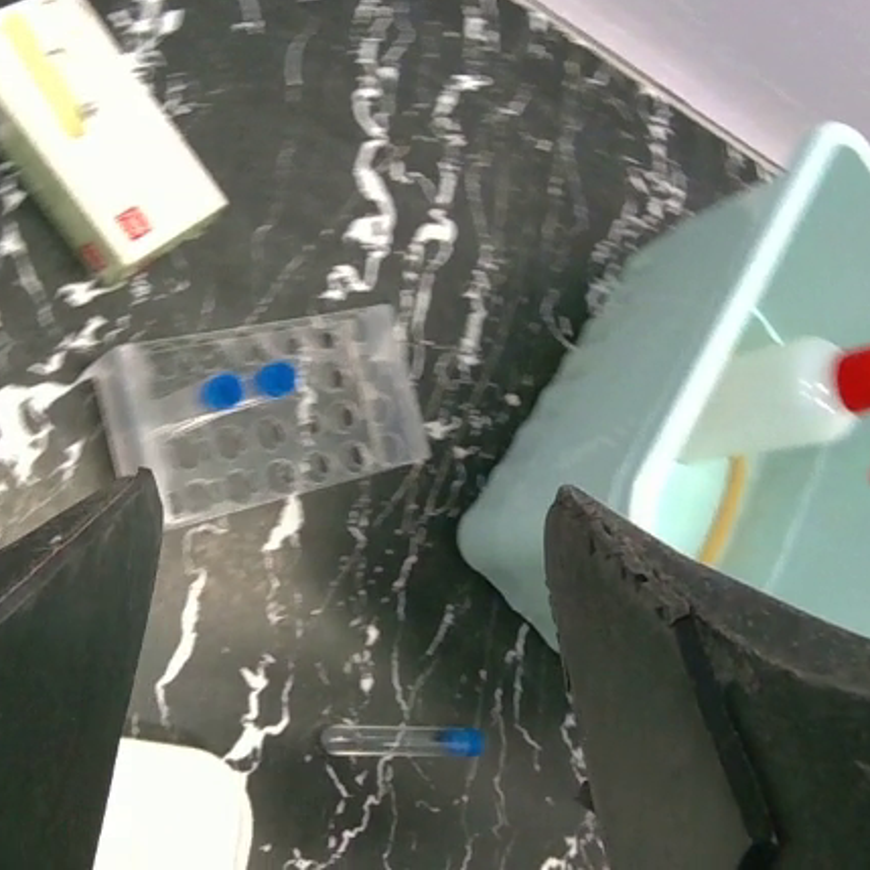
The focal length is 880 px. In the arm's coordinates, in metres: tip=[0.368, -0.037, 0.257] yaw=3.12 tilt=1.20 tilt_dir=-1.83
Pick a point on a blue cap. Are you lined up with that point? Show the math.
Blue cap: at (276, 378)
Where the gripper would land if lowered straight down: (34, 564)
Error right in the picture ≈ 0.060 m
Error up in the picture ≈ 0.064 m
Picture right, in the arm's axes = (cos(yaw), sin(yaw)) = (cos(3.12), sin(3.12)) = (-1.000, 0.022)
Picture up, in the arm's axes = (-sin(yaw), cos(yaw)) = (-0.022, -1.000)
Move = error right * picture right + error up * picture up = 0.060 * (-1.000, 0.022) + 0.064 * (-0.022, -1.000) = (-0.061, -0.063) m
Target = tip + move = (0.368, -0.037) + (-0.061, -0.063) = (0.307, -0.100) m
Distance to move = sqrt((-0.061)^2 + (-0.063)^2) = 0.088 m
Lined up (within 0.02 m)? 0.088 >= 0.02, so no
